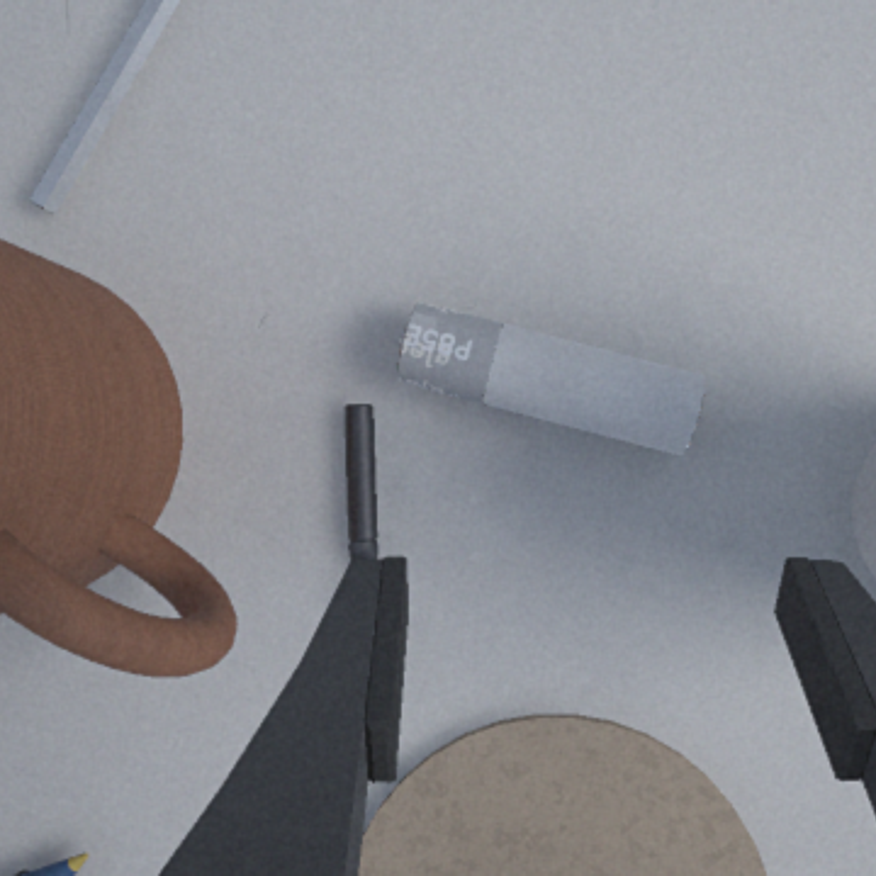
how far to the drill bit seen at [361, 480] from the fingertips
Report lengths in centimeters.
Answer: 15.0 centimeters
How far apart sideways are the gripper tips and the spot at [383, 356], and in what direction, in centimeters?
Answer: 3.1 centimeters to the left
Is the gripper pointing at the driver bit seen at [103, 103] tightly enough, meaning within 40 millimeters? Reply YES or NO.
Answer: NO
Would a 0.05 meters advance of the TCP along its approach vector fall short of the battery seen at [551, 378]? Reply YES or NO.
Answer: YES
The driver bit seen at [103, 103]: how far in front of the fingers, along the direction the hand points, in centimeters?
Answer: 17.4 centimeters
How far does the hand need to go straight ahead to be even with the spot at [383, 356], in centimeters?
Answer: 14.5 centimeters
